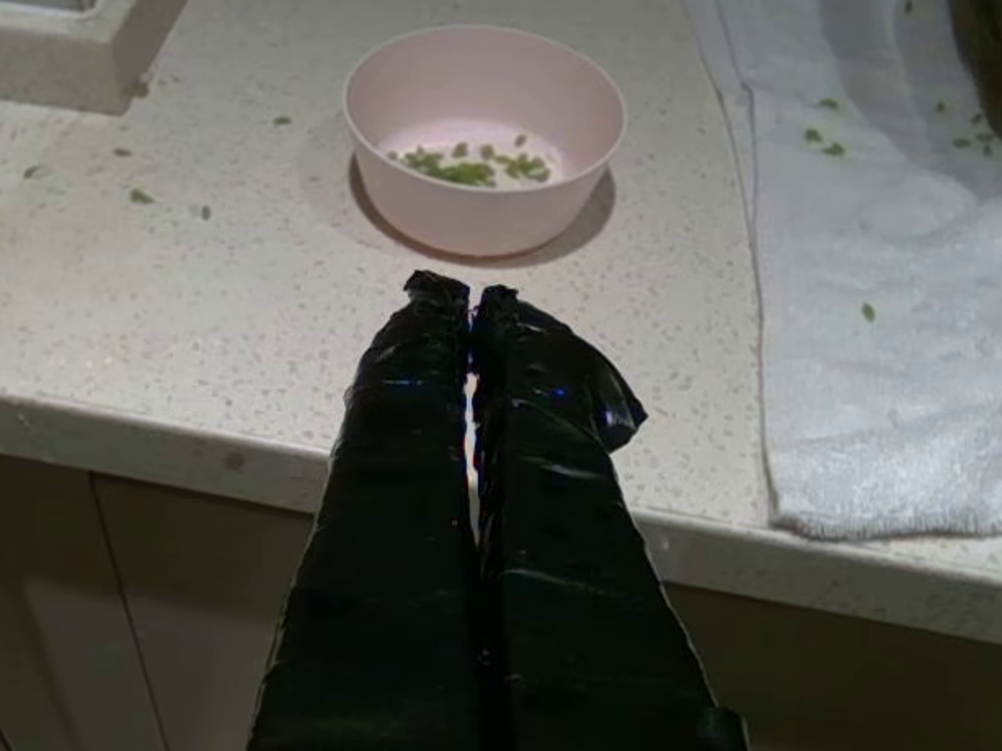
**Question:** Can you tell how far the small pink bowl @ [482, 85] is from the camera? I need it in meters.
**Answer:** 0.496 meters

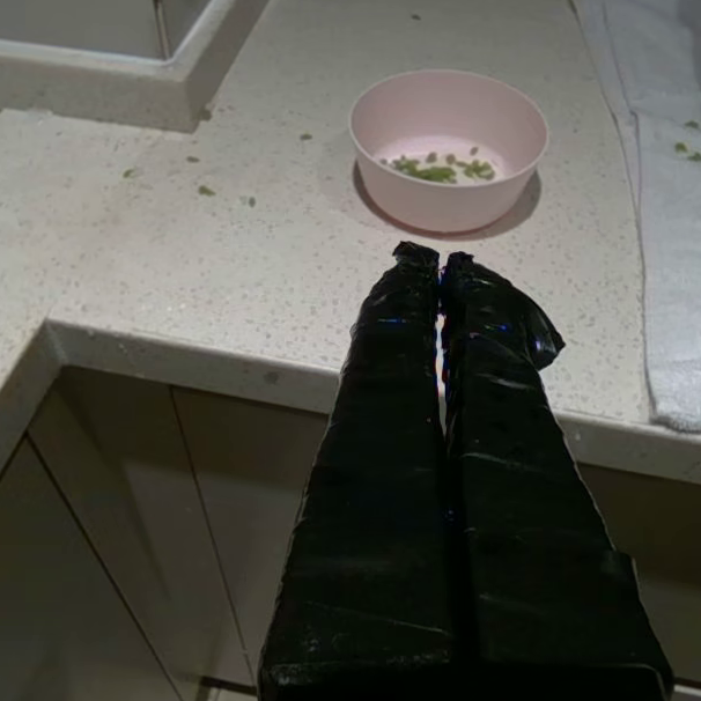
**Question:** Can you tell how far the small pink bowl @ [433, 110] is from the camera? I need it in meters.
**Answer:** 0.497 meters

